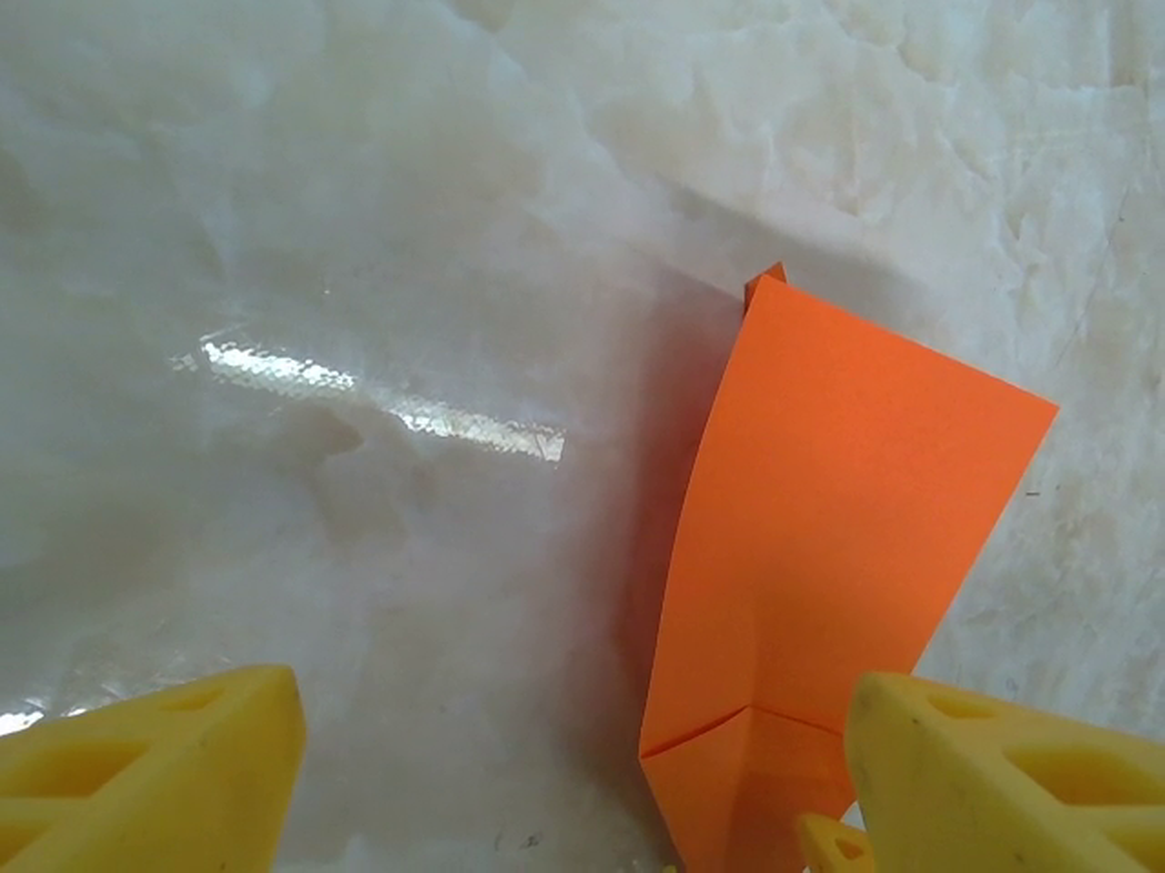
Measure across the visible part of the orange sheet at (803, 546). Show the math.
True size ≈ 12.0 cm
Edge pixels: (666, 820), (907, 340)
Size in the image = √((907 − 666)² + (820 − 340)²) = 537 px
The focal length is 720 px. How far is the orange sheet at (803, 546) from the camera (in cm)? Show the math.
Depth = focal length × true size / size in the image = 720 × 12.0 / 537 = 16.1 cm
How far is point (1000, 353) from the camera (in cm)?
24.2
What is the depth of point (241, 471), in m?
0.12
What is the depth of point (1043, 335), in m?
0.26
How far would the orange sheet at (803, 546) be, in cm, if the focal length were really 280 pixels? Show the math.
Depth = focal length × true size / size in the image = 280 × 12.0 / 537 = 6.3 cm
